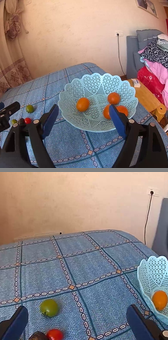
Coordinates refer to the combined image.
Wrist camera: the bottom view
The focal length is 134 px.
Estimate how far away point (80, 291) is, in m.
0.292
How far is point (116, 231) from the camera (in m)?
0.541
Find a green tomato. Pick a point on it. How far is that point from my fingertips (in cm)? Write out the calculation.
Where the fingertips would meet: pixel (77, 304), depth ≈ 13.1 cm
Green tomato: pixel (49, 307), depth ≈ 22.8 cm
Forward = object depth − fingertip depth = 22.8 − 13.1 = 9.7 cm
Right of the fingertips ≈ -5.0 cm
Down from the fingertips ≈ 3.3 cm
Straight-line distance = √(forward² + right² + down²) = √(9.7² + (-5.0)² + 3.3²) = 11.4 cm
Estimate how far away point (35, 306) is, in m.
0.256
